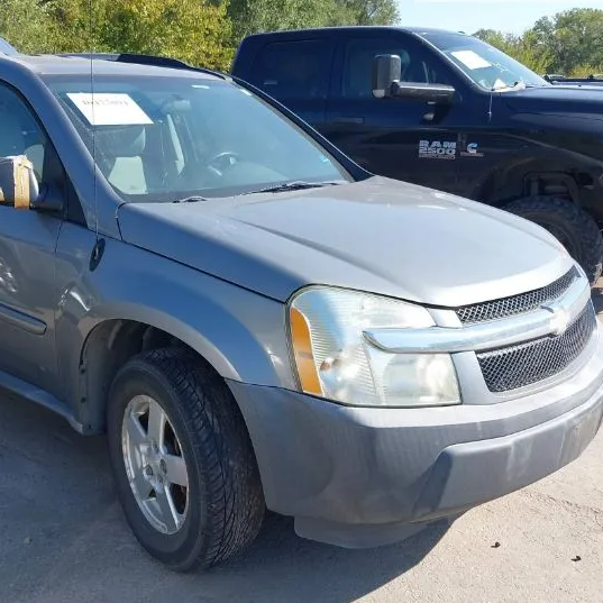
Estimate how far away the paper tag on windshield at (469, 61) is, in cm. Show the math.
Edges: (455, 49), (488, 68)
True size ≈ 31.2 cm
Size in the image = √((488 - 455)² + (68 - 49)²) = 38 px
Focal length ≈ 850 px
Depth = focal length · true size / size in the image = 850 · 31.2 / 38 = 697.9 cm
